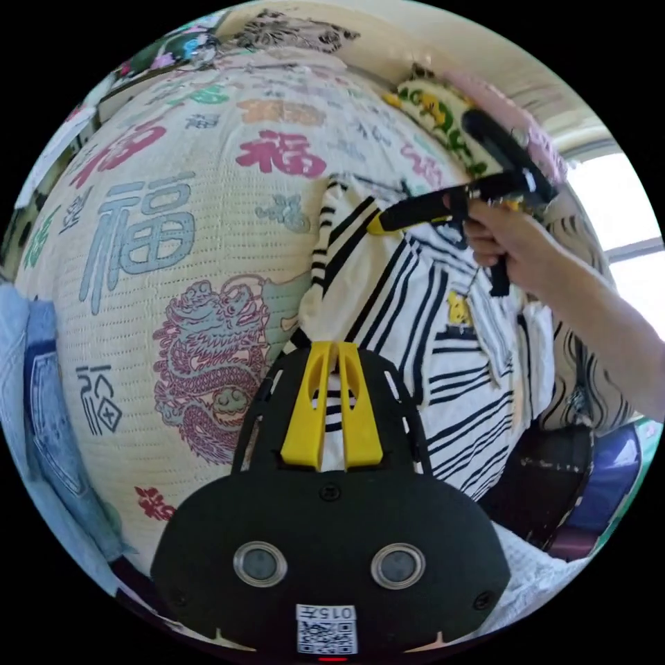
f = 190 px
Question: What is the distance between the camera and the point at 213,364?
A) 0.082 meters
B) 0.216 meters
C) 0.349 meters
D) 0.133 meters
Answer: D)

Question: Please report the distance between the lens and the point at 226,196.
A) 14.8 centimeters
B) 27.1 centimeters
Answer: A)

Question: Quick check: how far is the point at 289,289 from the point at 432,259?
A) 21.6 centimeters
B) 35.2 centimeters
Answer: A)

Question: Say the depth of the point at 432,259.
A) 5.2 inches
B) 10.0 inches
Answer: B)

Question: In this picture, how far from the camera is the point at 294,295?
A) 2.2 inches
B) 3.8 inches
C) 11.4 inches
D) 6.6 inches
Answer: D)

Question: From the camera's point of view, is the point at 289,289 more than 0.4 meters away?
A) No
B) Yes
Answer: A)

